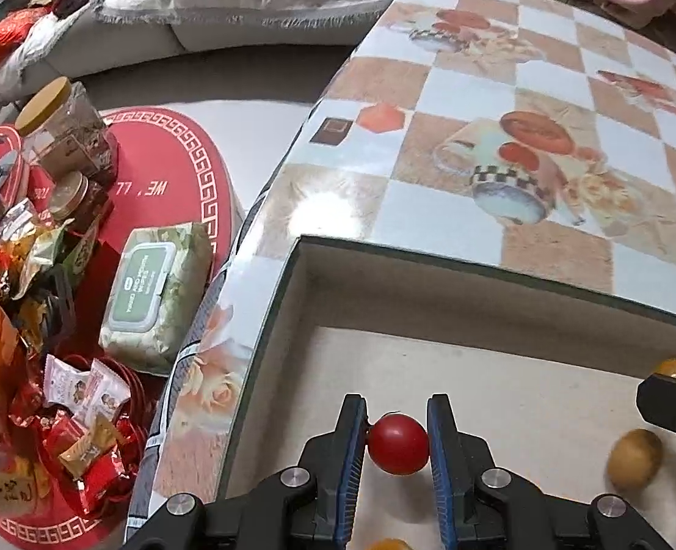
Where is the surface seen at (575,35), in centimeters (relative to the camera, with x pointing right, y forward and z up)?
(23.6, 28.2, 26.7)

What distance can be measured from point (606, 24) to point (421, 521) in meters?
0.523

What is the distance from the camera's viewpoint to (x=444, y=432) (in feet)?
0.301

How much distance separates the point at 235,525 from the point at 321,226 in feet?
0.488

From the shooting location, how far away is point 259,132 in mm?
1025

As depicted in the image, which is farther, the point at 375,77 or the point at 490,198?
the point at 375,77

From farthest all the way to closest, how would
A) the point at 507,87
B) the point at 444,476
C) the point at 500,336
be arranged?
the point at 507,87, the point at 500,336, the point at 444,476

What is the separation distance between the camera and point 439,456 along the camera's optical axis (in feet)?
0.277

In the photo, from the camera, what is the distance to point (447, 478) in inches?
2.93

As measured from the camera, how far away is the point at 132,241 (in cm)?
38.4

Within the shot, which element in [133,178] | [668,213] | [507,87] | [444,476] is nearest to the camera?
[444,476]

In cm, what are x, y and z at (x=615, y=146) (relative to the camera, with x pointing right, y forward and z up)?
(19.3, 20.5, 9.9)

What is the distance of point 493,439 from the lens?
0.437ft

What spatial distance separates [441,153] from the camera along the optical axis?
209mm

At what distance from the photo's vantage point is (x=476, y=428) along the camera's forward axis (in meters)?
0.137

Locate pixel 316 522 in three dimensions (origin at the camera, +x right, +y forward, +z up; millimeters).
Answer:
(-6, 67, -52)

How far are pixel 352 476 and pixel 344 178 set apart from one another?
0.525 ft

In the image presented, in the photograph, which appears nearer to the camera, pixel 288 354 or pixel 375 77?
pixel 288 354

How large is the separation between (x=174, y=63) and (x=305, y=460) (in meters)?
1.699

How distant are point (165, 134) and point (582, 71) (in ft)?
1.932

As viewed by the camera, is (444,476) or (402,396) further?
(402,396)

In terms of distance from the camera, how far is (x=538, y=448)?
0.128m

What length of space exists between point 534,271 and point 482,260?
2.7 cm
